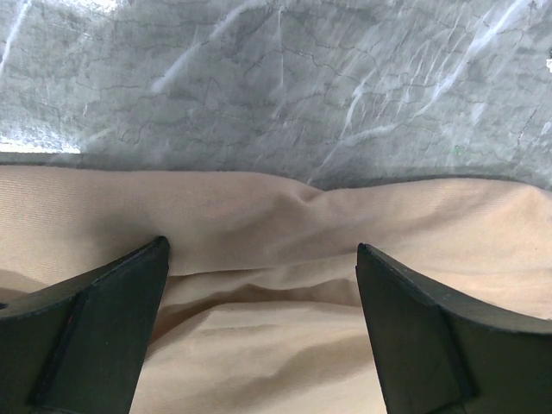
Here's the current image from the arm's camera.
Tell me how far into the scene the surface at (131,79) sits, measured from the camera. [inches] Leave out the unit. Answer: 4.8
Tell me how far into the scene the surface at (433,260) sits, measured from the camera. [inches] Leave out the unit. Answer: 7.7
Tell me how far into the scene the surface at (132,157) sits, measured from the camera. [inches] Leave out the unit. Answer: 5.3
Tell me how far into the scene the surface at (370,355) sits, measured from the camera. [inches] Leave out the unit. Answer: 8.3
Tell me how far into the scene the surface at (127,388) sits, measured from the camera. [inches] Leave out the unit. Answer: 4.3
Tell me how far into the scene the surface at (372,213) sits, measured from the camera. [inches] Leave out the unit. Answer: 6.6
